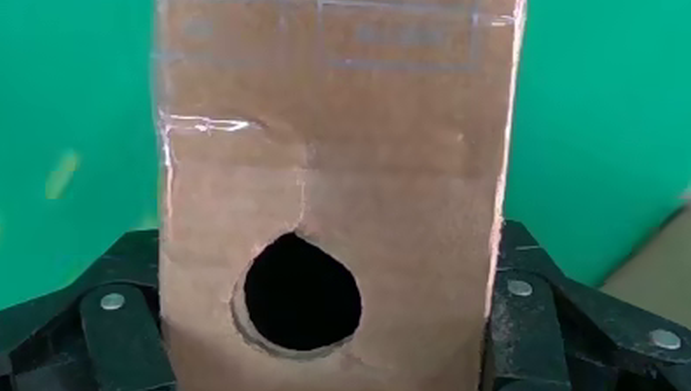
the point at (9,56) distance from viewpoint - 17.9 inches.
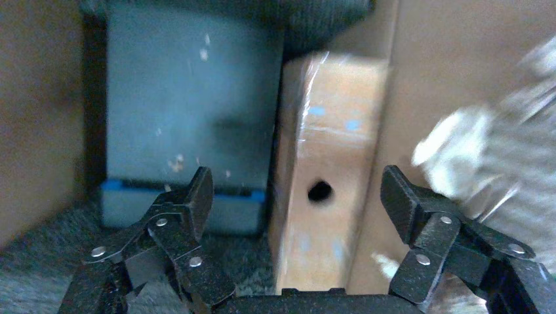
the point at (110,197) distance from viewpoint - 10.7 inches.
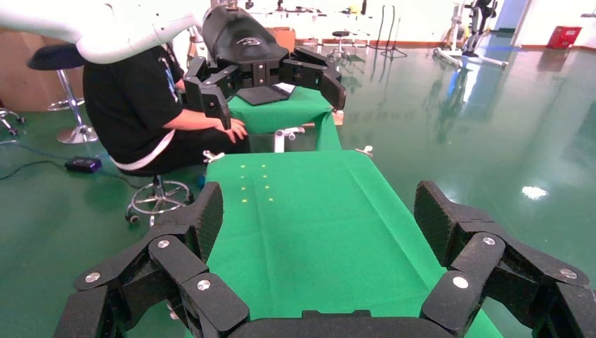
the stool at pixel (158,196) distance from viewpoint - 57.7 inches.
